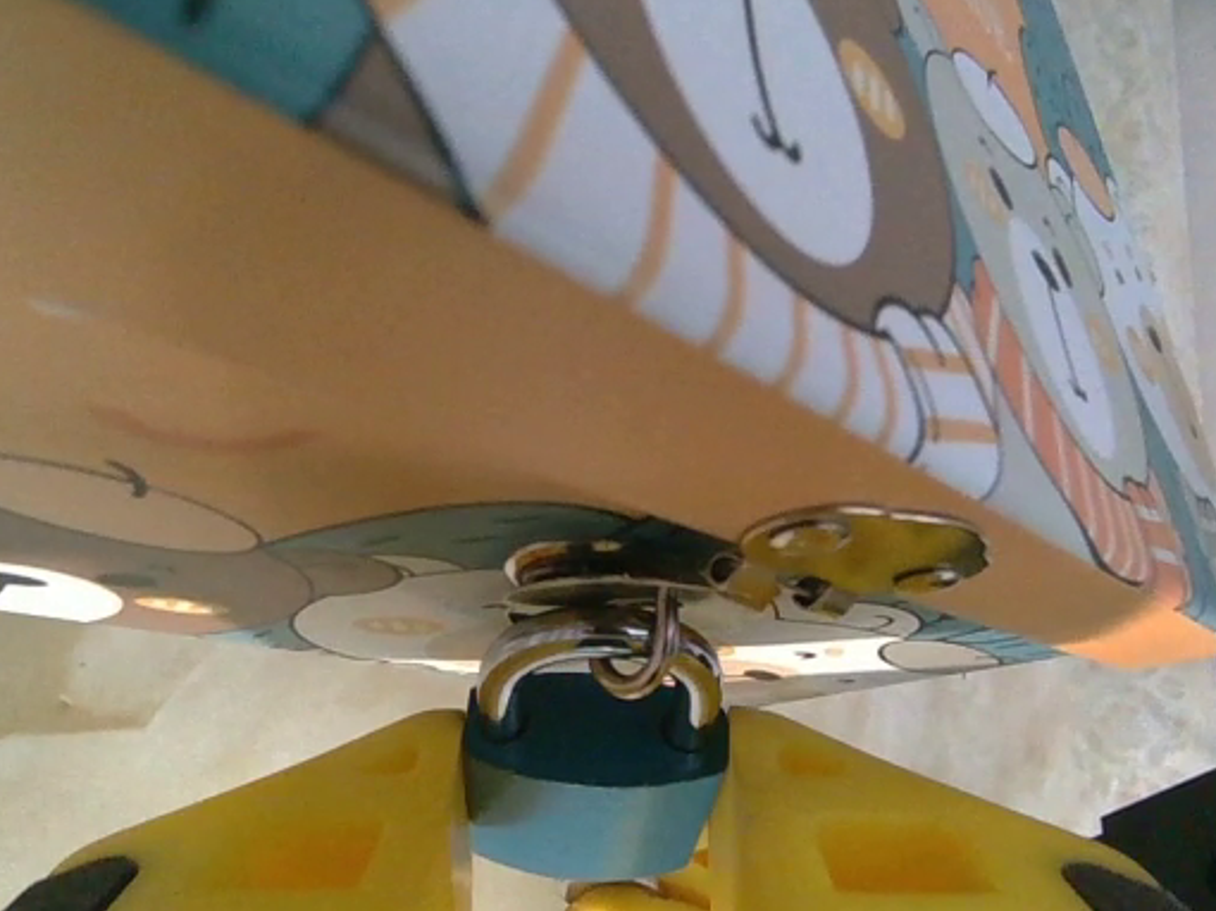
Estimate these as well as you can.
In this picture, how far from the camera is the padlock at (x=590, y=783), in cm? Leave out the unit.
8.1
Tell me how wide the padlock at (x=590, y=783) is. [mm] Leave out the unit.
24
